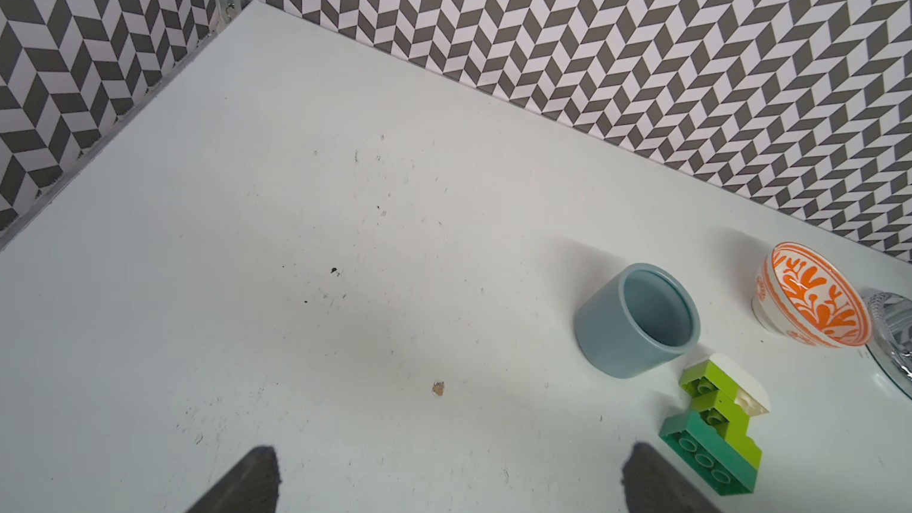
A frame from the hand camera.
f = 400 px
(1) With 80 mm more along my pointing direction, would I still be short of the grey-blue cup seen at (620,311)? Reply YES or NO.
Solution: YES
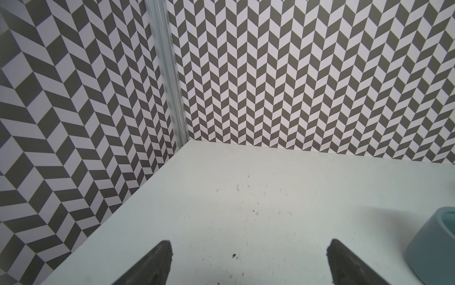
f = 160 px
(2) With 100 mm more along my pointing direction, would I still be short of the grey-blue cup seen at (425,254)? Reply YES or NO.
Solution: NO
